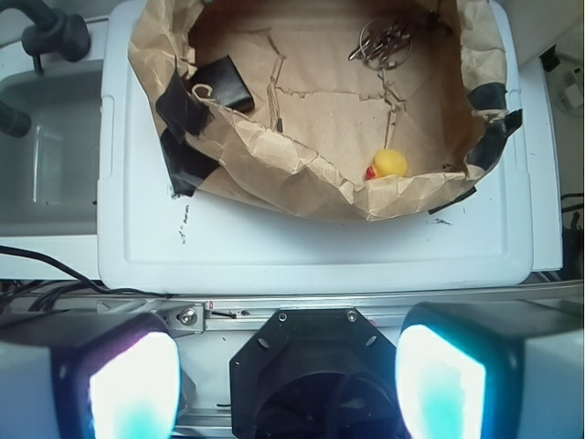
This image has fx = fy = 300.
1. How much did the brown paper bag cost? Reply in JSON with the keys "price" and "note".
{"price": null, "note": "The photo doesn't show what the bag cost, so I can't tell."}
2. How far off is the yellow duck at (388, 164) from whoever took this picture?
27.3 cm.
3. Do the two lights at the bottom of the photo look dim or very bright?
Very bright, almost washed out
4. Determine whether the spot at (403, 55) is positioned at a distance of less than 36 cm from the camera. Answer yes or no.
Yes.
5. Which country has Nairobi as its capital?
Kenya
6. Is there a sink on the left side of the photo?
Yes, there is.
